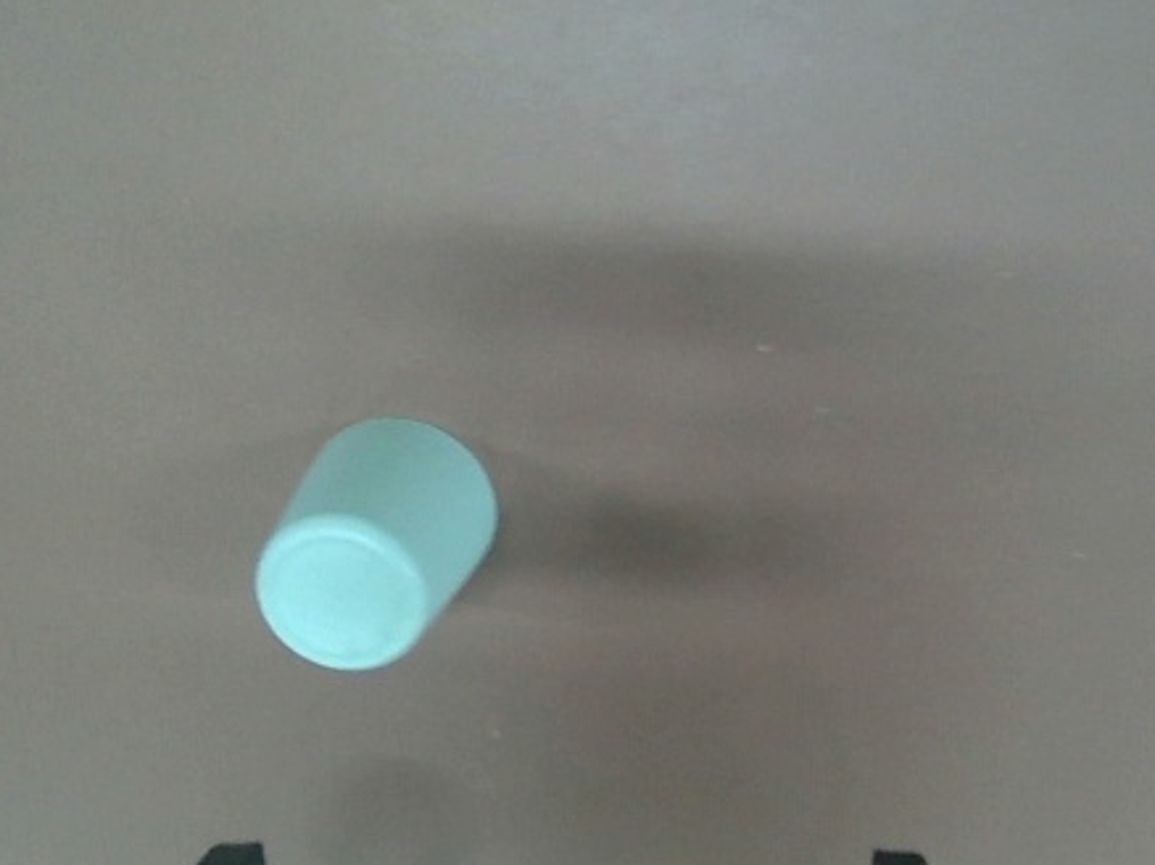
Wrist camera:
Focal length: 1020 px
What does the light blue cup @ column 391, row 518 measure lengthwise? It's about 99 millimeters long.
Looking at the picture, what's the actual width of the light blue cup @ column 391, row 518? That'd be about 65 millimeters.
